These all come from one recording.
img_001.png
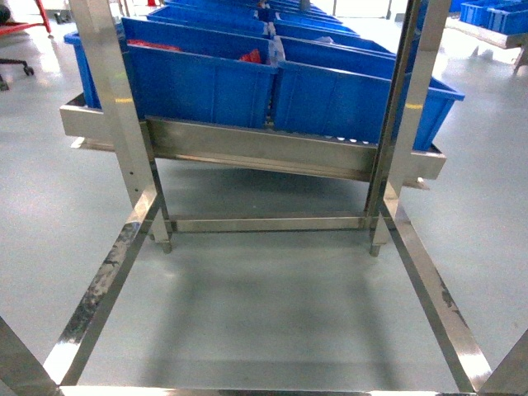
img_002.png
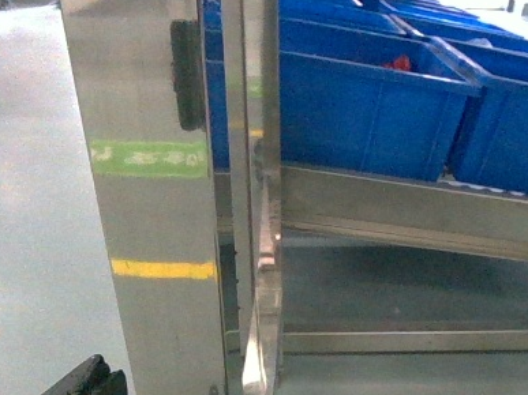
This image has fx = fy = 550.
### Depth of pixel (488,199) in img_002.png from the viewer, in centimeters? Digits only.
82.7

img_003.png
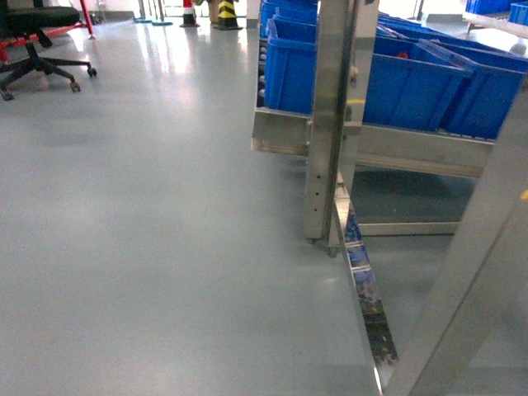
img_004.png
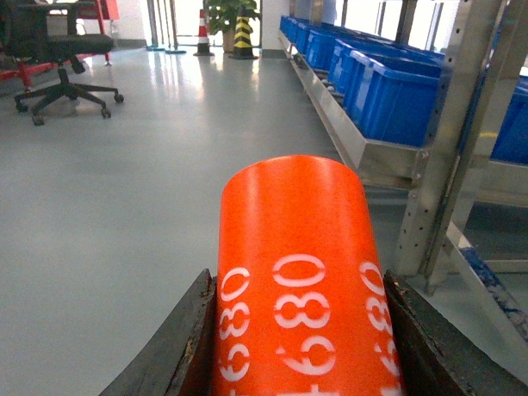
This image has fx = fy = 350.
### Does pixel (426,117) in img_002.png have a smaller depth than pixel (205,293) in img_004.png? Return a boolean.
false

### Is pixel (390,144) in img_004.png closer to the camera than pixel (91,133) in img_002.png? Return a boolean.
false

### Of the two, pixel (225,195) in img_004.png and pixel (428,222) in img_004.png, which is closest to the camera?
pixel (225,195) in img_004.png

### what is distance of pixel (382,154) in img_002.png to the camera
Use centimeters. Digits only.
85.3

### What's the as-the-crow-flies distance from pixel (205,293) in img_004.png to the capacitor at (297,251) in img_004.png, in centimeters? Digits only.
2.2

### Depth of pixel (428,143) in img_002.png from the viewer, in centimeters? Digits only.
84.3

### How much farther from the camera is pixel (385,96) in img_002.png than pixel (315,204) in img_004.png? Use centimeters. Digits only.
72.5

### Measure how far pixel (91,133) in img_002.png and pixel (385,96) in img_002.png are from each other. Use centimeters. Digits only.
69.8

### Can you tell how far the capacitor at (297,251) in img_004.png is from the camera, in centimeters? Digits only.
7.8

